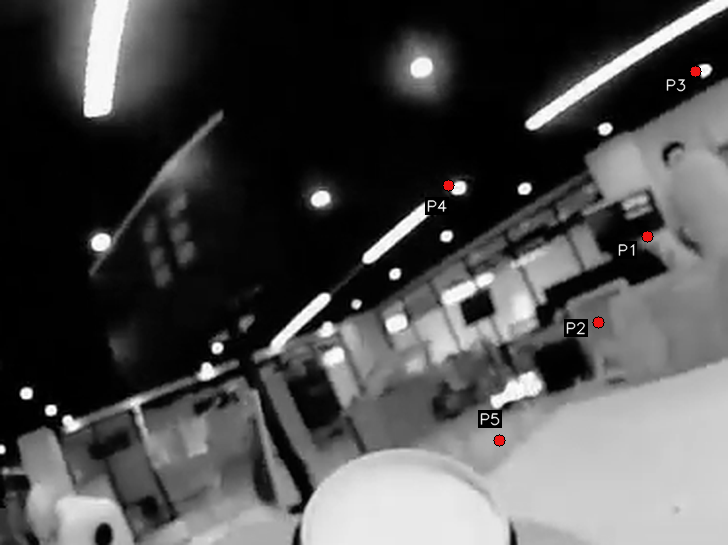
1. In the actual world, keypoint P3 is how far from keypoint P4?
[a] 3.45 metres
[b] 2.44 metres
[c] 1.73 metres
a
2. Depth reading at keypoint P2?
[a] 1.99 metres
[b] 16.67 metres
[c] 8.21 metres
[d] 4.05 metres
a
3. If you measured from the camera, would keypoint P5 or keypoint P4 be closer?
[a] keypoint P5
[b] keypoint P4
a
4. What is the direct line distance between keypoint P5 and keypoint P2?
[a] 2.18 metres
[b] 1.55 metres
a
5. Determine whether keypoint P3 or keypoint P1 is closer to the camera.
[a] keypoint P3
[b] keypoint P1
b
